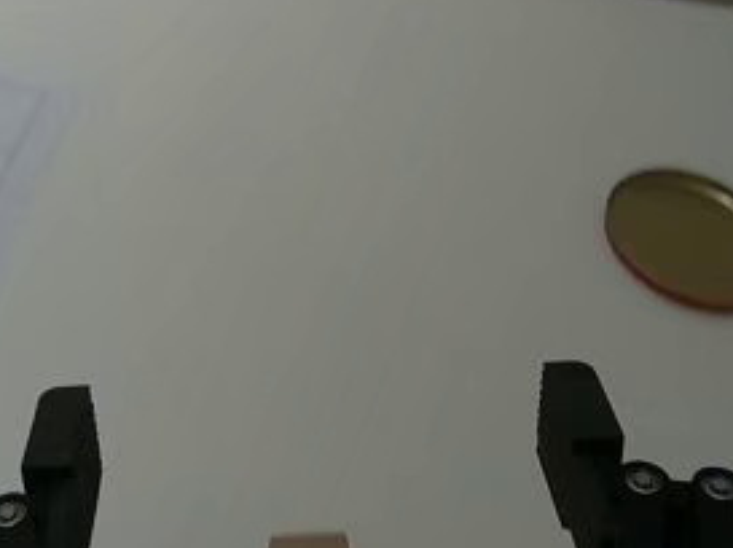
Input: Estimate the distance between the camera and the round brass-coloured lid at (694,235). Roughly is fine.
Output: roughly 15 inches
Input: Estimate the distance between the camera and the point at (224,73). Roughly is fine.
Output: roughly 15 inches
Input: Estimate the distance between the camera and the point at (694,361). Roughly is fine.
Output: roughly 14 inches
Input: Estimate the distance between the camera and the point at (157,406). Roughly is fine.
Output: roughly 12 inches
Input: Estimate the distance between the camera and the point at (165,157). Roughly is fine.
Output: roughly 14 inches
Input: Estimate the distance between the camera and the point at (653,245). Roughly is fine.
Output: roughly 15 inches
